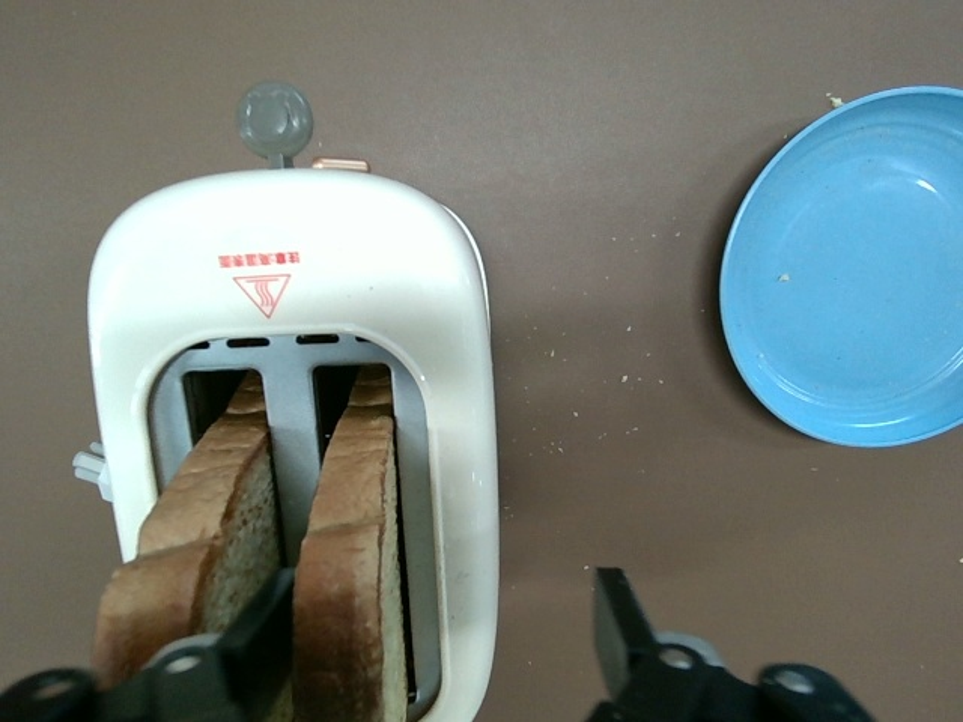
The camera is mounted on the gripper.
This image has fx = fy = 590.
Would the blue plate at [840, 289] remain out ahead of the end effector after it moves 46 centimeters forward? (Y/N) N
Fingertips: closer than 3 centimeters to the top bread slice at [208, 548]? (Y/N) N
Along the gripper frame's vertical axis, how far is the blue plate from where the gripper points in centimeters? up 9.2 centimeters
In the left-right direction, how far is the blue plate from the fingers in centimeters? right 21.9 centimeters
